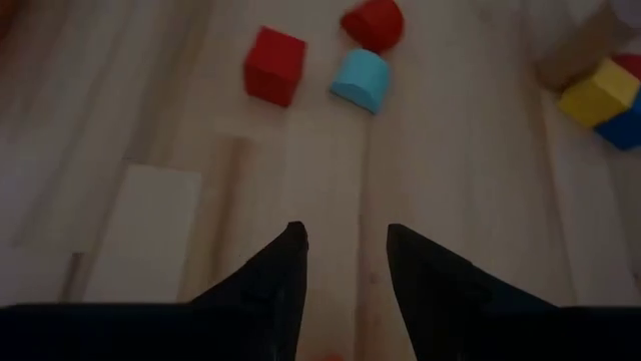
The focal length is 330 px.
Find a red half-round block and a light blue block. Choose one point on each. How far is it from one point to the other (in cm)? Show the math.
Red half-round block: at (373, 23), depth ≈ 22.0 cm
Light blue block: at (362, 81), depth ≈ 20.5 cm
Difference in the image plane ≈ 4.6 cm
Depth difference = 22.0 − 20.5 = 1.5 cm
Total distance = √(difference in the image plane² + depth difference²) = √(4.6² + 1.5²) = 4.8 cm
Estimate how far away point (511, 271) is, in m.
0.20
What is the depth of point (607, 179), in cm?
23.5
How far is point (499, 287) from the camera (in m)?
0.06
